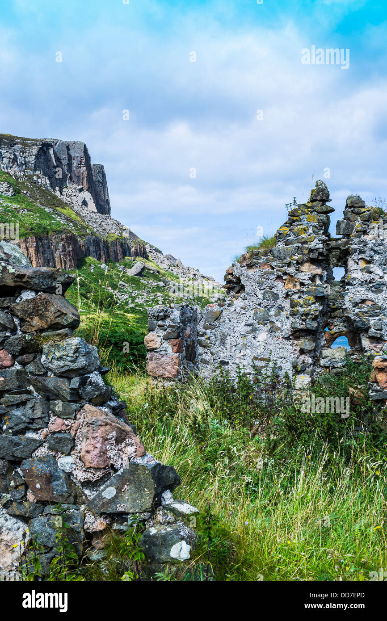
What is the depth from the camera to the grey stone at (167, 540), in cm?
217.6
